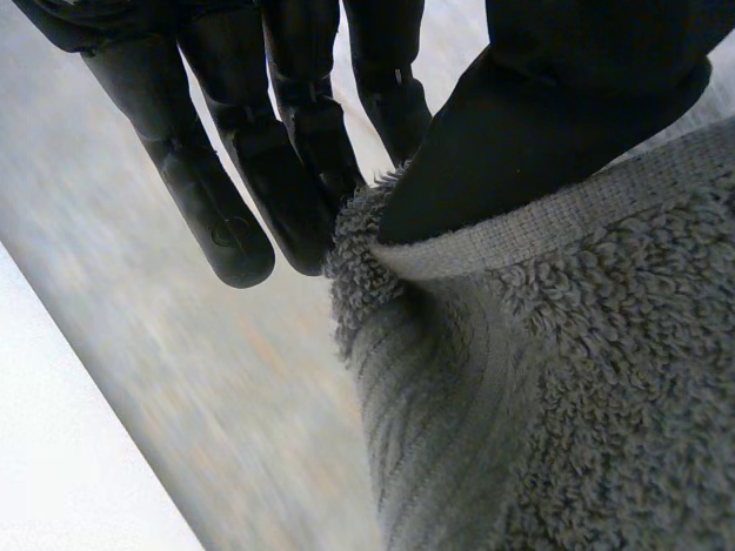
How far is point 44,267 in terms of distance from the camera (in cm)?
75.0

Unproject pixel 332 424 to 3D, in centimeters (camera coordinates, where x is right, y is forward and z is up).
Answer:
(-4.7, 61.3, -20.0)

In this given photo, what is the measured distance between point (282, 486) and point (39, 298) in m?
0.50

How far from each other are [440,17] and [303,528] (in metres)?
0.79

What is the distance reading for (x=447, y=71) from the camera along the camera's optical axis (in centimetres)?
71.9

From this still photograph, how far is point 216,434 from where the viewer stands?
63.4 centimetres

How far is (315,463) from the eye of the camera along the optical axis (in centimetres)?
60.5

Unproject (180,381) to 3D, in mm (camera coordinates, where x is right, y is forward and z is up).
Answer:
(-270, 663, -153)

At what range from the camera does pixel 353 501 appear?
58.7cm

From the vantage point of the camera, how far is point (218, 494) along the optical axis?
2.019 ft

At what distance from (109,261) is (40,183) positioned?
21.0cm

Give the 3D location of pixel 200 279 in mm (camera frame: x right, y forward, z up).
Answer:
(-252, 695, -5)

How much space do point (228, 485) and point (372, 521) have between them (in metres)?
0.20

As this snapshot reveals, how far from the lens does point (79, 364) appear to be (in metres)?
0.69

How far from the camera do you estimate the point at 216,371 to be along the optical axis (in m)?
0.66

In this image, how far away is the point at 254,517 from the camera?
601mm

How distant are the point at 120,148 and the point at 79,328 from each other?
0.996 feet

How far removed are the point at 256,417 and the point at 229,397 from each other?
4.9 centimetres
